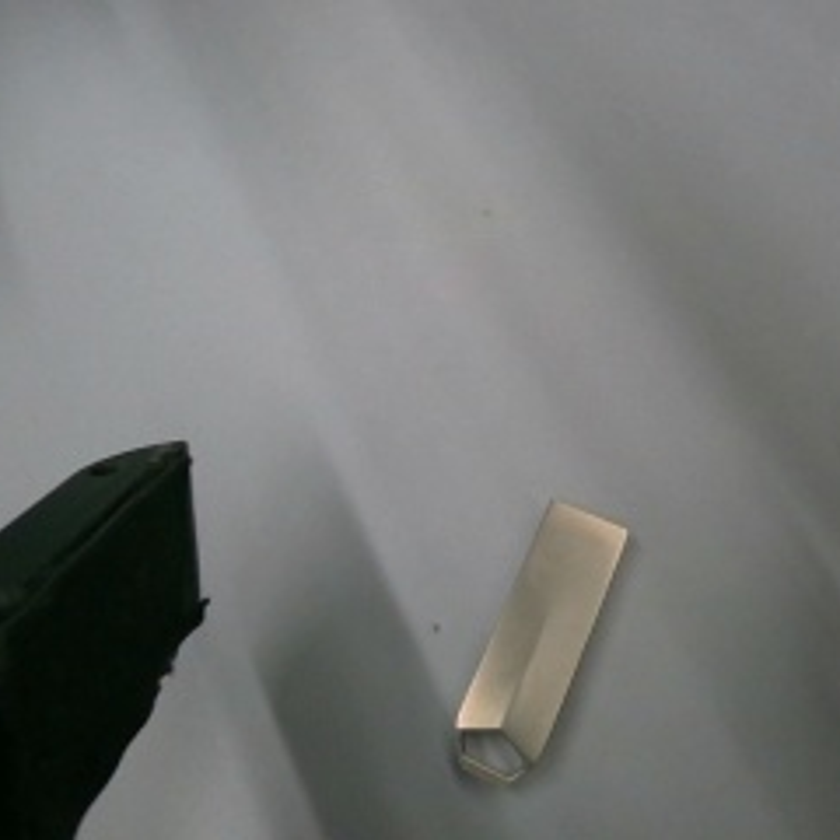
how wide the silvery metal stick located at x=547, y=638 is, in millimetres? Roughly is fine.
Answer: approximately 12 mm
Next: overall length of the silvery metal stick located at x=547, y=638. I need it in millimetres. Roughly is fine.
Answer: approximately 38 mm
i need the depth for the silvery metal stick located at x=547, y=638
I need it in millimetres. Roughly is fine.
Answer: approximately 105 mm
